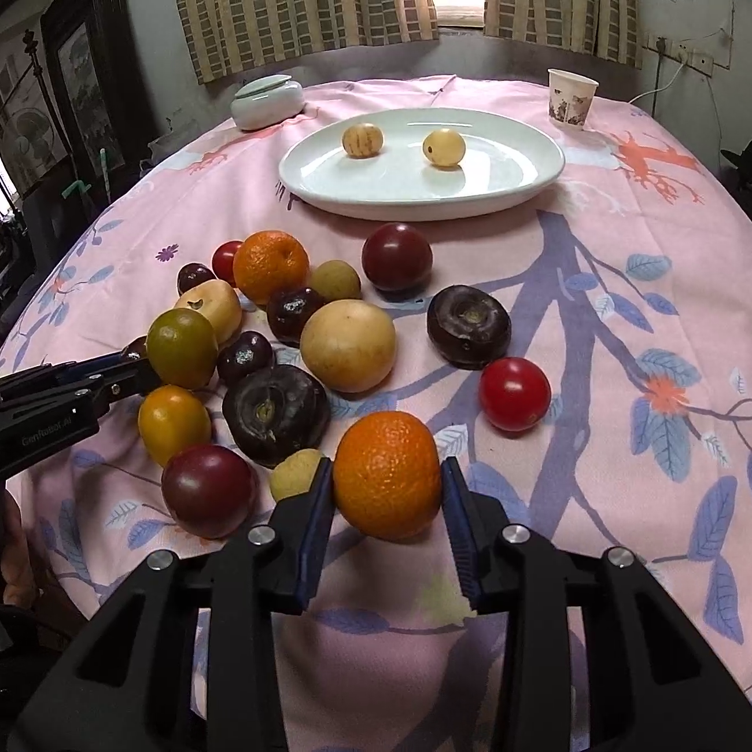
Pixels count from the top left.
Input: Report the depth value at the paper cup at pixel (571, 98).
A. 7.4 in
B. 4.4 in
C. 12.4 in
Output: C.
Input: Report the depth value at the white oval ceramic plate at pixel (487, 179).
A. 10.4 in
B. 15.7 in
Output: A.
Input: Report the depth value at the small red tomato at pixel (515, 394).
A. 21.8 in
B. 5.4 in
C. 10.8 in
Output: B.
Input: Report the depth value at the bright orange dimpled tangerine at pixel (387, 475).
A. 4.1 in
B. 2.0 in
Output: A.
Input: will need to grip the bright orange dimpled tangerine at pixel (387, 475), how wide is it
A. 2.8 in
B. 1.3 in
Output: B.
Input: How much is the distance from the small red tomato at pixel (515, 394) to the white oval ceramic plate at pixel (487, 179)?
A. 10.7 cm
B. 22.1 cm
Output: B.
